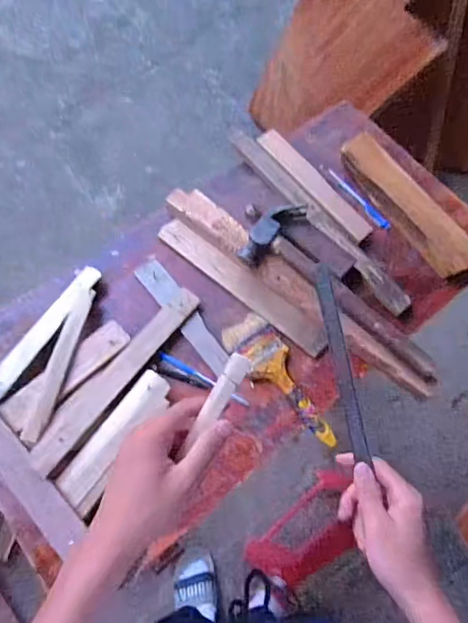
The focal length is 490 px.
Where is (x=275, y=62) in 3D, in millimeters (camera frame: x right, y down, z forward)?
(160, -949, 1826)

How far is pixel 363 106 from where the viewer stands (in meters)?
1.62

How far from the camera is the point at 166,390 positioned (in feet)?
2.15

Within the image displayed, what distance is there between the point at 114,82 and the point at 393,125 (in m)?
1.17

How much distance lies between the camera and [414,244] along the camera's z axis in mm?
779

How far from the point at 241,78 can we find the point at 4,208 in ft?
3.71

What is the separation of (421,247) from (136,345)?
0.47 meters

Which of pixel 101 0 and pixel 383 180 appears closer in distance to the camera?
pixel 383 180

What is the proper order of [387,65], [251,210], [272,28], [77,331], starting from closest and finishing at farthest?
[77,331]
[251,210]
[387,65]
[272,28]

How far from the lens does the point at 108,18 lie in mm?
2247

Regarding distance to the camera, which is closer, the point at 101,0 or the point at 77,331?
the point at 77,331

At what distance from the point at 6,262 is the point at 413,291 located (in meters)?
1.51

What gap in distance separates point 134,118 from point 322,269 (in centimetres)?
157.0

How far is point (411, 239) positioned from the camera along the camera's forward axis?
0.79 m

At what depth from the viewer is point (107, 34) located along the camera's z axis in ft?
7.15

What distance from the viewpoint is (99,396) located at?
64.9 cm

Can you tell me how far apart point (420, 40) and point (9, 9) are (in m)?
1.92

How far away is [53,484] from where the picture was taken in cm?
61.0

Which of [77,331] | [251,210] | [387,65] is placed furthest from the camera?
[387,65]

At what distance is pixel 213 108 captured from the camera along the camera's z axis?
204.0cm

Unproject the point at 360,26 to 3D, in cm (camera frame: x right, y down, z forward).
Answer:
(40.6, -91.1, 152.0)

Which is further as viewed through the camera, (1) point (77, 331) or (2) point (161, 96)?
(2) point (161, 96)

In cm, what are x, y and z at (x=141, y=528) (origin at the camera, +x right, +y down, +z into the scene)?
(-7.2, 16.9, 39.7)
